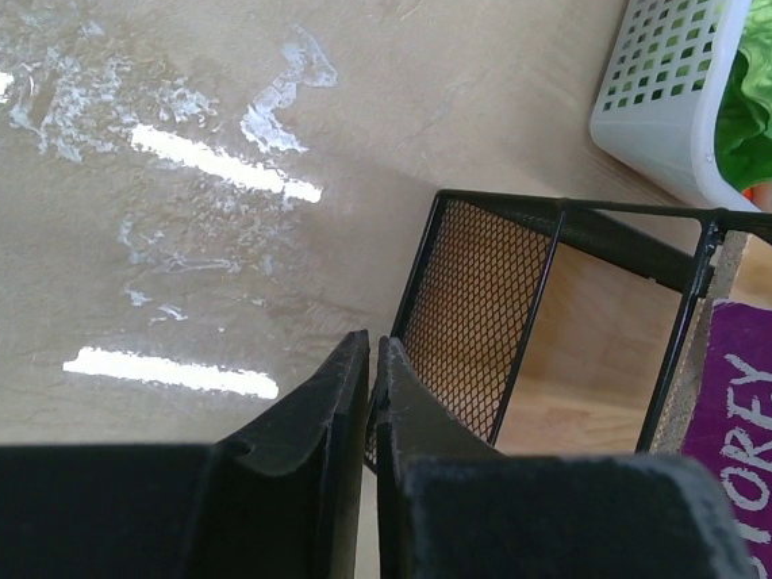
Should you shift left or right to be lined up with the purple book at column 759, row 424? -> For the purple book at column 759, row 424, it's right.
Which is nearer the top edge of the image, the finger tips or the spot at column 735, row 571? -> The finger tips are closer to the top edge than the spot at column 735, row 571.
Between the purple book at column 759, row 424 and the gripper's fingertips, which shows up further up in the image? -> In the image, the gripper's fingertips appear further up.
